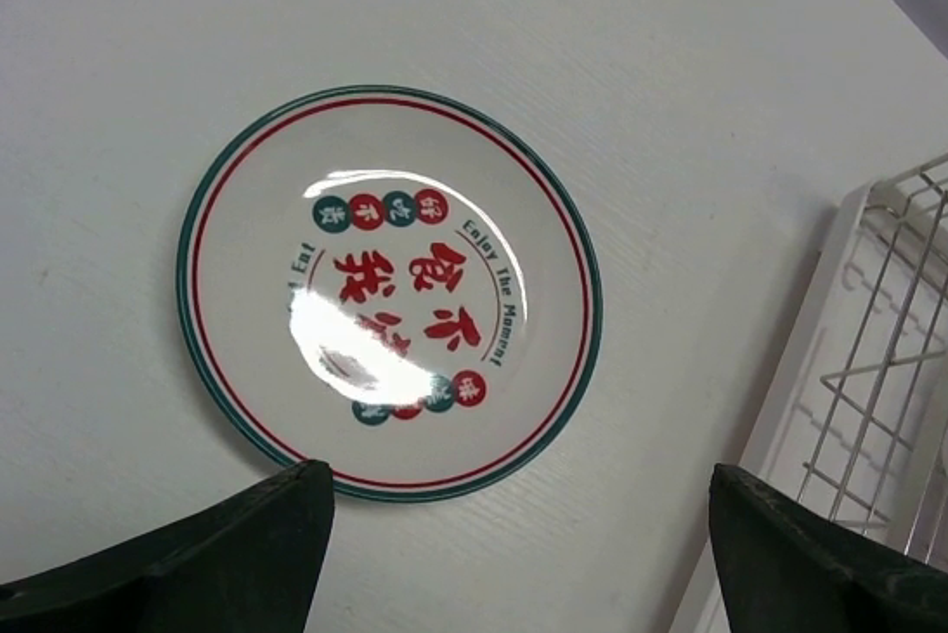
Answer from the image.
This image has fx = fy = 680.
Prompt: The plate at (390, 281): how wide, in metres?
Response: 0.202 m.

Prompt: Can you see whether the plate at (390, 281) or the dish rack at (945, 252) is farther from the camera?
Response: The dish rack.

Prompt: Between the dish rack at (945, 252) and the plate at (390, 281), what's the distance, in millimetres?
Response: 377 mm.

